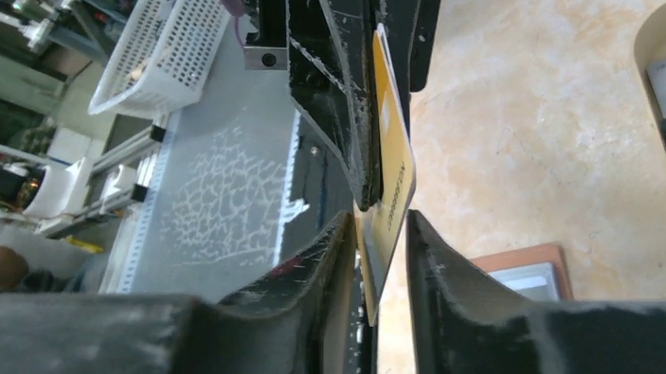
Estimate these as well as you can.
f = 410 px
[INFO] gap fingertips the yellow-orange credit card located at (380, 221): 0.026 m
